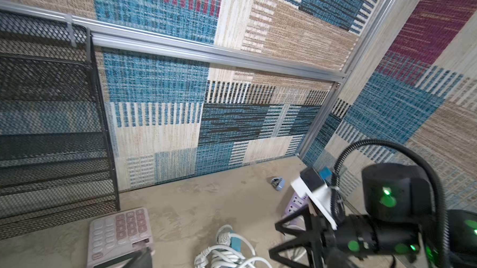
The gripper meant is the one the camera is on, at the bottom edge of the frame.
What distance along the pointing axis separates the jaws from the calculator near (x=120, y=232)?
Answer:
230 millimetres
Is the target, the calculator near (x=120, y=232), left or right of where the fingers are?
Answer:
left
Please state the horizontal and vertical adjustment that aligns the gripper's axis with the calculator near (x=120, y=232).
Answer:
277 millimetres to the left / 247 millimetres down
